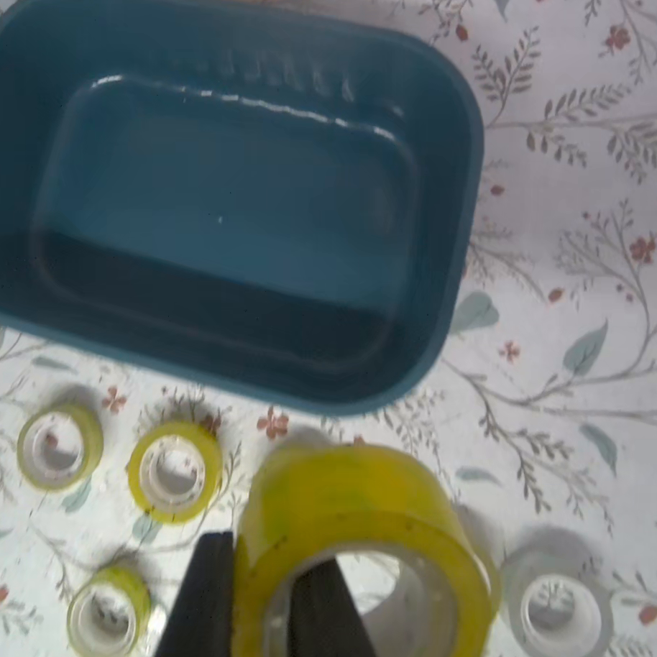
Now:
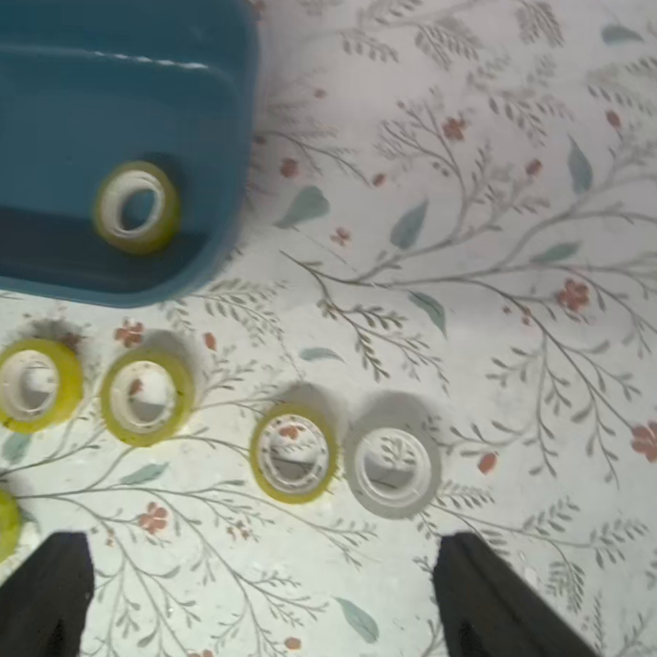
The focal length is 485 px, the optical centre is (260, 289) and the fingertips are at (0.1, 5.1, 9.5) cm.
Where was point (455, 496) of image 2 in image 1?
[611, 645]
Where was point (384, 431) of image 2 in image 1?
[554, 577]
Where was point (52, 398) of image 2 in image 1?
[197, 490]
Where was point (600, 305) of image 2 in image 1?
out of view
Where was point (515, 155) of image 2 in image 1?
out of view
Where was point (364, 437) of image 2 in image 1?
[532, 580]
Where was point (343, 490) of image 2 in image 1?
[498, 625]
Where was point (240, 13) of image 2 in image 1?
[465, 104]
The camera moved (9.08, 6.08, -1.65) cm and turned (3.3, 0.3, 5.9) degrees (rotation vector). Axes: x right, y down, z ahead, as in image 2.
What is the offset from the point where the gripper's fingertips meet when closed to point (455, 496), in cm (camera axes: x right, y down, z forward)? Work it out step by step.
Match in image 1: (611, 645)
Lens distortion: small
Without the rotation = (611, 645) rotated by (-3.3, -0.3, -5.9) degrees = (660, 648)
Shift in x = 660 − 455 = 205 px
Pixels from centre = 660 − 260 = 400 px
Depth = (focal length × move right − pixels from centre × move ahead) ÷ shift = (485 × 9.08 − 400 × (-1.65)) ÷ 205 = (4403.8 − (-660)) ÷ 205 = 5063.8 ÷ 205 = 24.7 cm
Right of the camera ≈ 9.9 cm
Down from the camera ≈ 9.9 cm
From the fingertips = (right, down, depth) − fingertips = (9.9, 9.9, 24.7) − (0.1, 5.1, 9.5) = (9.8, 4.8, 15.2) cm
Would closing now pinch that exact spot? no
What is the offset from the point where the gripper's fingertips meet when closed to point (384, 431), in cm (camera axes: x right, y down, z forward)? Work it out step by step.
Match in image 1: (554, 577)
Lens distortion: small
Without the rotation = (554, 577) rotated by (-3.3, -0.3, -5.9) degrees = (591, 582)
Shift in x = 591 − 384 = 207 px
Pixels from centre = 591 − 260 = 331 px
Depth = (focal length × move right − pixels from centre × move ahead) ÷ shift = (485 × 9.08 − 331 × (-1.65)) ÷ 207 = (4403.8 − (-546.15)) ÷ 207 = 4949.95 ÷ 207 = 23.9 cm
Right of the camera ≈ 6.1 cm
Down from the camera ≈ 6.6 cm
From the fingertips = (right, down, depth) − fingertips = (6.1, 6.6, 23.9) − (0.1, 5.1, 9.5) = (6.0, 1.5, 14.4) cm
Would closing now pinch that exact spot? no
